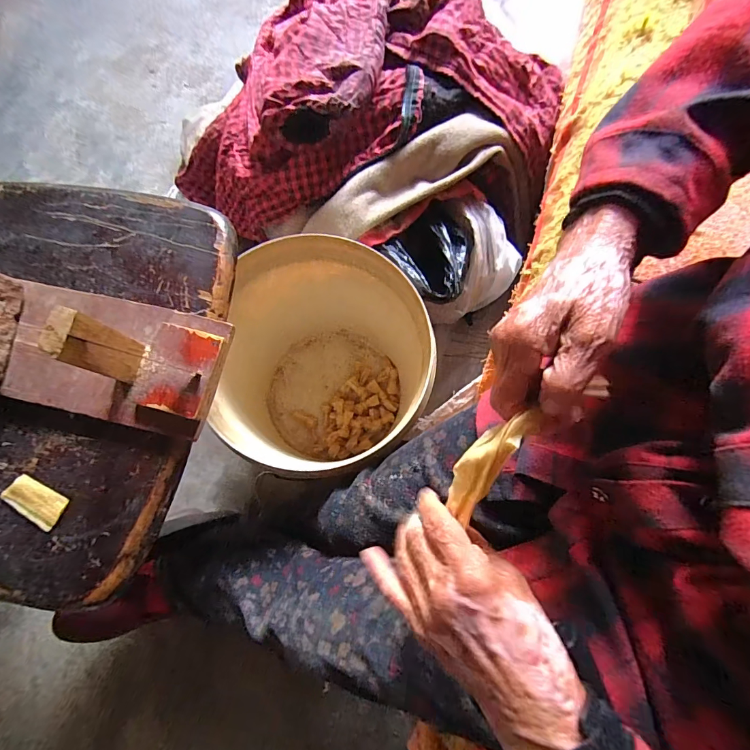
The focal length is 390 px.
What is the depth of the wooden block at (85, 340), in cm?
33.0
